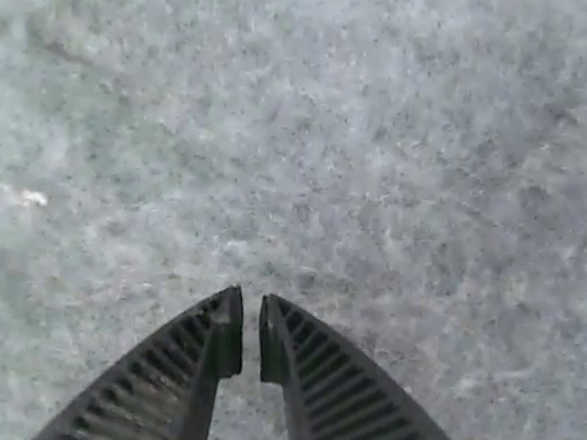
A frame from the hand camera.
Depth-wise, of the point at (171, 172) and the point at (145, 388), the nearer is the point at (145, 388).
The point at (358, 5) appears at a camera distance of fifteen centimetres.
The point at (151, 53) lies at roughly fourteen centimetres from the camera.
The point at (355, 172) sits fifteen centimetres from the camera.
The straight-line distance between the point at (528, 281) and the point at (358, 5) is nine centimetres.
Seen from the camera, the point at (528, 281) lies at a depth of fifteen centimetres.
The point at (98, 314) has a depth from the camera of thirteen centimetres.
As the crow flies, the point at (171, 172) to the point at (145, 388) is six centimetres.
